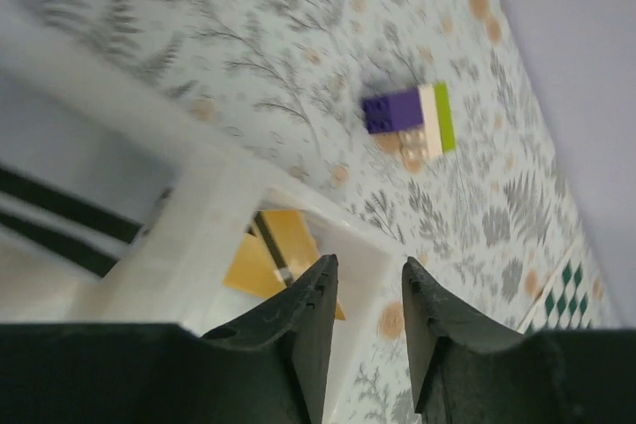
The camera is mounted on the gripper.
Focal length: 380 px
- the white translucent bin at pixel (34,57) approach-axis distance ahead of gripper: 9cm
